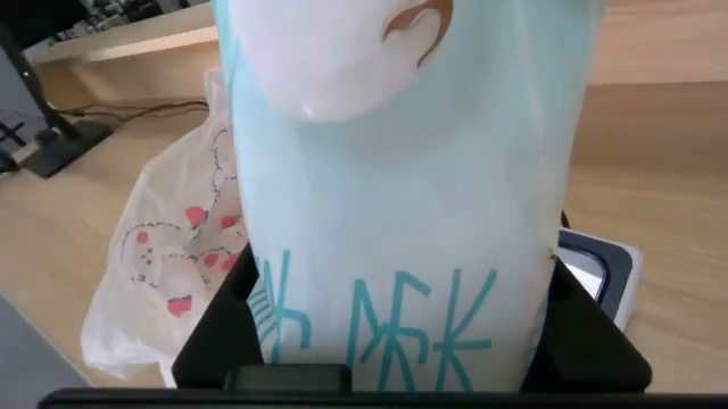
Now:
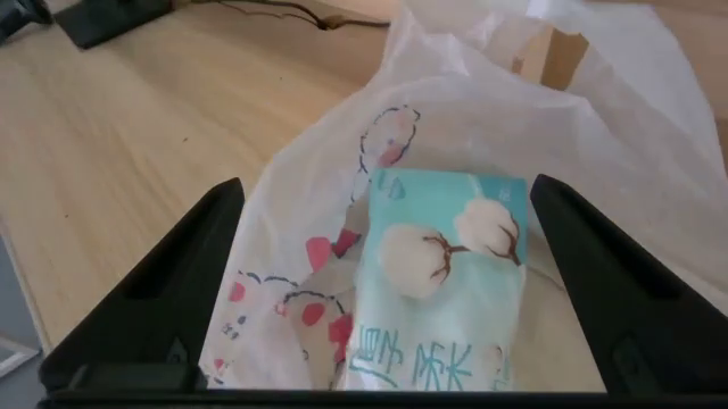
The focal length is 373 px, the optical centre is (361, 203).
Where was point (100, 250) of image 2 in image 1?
[76, 276]
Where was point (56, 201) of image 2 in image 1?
[43, 265]
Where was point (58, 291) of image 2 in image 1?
[52, 304]
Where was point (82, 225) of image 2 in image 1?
[62, 269]
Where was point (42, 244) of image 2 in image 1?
[38, 288]
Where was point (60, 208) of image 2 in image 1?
[47, 267]
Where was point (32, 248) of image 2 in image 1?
[31, 292]
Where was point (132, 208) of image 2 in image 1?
[94, 249]
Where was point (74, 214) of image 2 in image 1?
[56, 266]
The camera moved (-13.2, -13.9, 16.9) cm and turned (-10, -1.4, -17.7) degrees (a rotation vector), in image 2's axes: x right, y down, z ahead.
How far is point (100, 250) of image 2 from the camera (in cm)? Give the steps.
In image 1: (76, 276)
Lens distortion: small
Corrected for the turn = (76, 276) rotated by (10, 1.4, 17.7) degrees = (91, 124)
Disparity in y = 124 - 250 = -126 px
Pixels from centre = 124 - 203 = -79 px
Depth = (focal length * move down - pixels from centre * move ahead) / disparity = (373 * (-13.9) - (-79) * 16.9) / (-126) = (-5184.7 - (-1335.1)) / (-126) = -3849.6 / (-126) = 30.6 cm
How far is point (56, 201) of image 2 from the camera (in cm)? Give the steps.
In image 1: (43, 265)
Lens distortion: small
Corrected for the turn = (43, 265) rotated by (10, 1.4, 17.7) degrees = (62, 103)
Disparity in y = 103 - 201 = -98 px
Pixels from centre = 103 - 203 = -100 px
Depth = (focal length * move down - pixels from centre * move ahead) / disparity = (373 * (-13.9) - (-100) * 16.9) / (-98) = (-5184.7 - (-1690)) / (-98) = -3494.7 / (-98) = 35.7 cm
